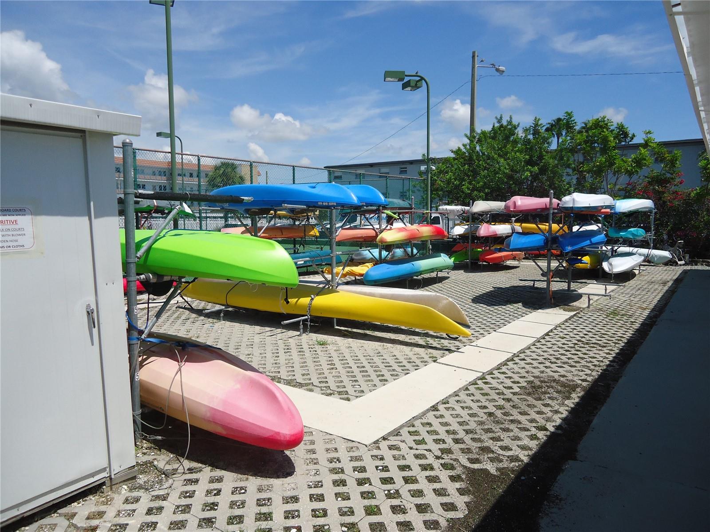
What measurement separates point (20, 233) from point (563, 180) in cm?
2207

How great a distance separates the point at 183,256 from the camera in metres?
4.46

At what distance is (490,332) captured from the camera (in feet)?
27.4

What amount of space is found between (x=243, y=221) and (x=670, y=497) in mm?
14868

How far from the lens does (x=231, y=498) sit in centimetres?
349

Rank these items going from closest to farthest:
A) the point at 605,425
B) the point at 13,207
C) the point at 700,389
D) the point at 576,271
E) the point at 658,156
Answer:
the point at 13,207
the point at 605,425
the point at 700,389
the point at 576,271
the point at 658,156

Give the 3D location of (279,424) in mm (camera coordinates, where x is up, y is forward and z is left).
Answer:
(-1291, 3814, 610)

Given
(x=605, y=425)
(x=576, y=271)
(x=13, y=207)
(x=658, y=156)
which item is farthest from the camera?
(x=658, y=156)

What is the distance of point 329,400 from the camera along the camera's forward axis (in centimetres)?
537

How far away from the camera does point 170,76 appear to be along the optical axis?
939 cm

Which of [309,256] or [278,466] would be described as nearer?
[278,466]

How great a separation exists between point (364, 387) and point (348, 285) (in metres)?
4.96

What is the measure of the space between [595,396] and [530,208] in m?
7.18

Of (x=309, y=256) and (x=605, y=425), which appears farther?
(x=309, y=256)

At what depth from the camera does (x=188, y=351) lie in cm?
482

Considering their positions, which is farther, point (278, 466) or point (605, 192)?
point (605, 192)

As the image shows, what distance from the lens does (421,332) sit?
8328 mm

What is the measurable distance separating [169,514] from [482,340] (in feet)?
18.8

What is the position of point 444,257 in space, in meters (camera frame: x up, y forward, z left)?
(0.26, 14.34, -2.74)

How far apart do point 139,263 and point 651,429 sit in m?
5.23

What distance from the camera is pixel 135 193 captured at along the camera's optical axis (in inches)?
161

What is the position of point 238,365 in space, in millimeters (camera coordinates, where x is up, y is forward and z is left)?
(-976, 4582, 1140)

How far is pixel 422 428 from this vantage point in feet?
15.3
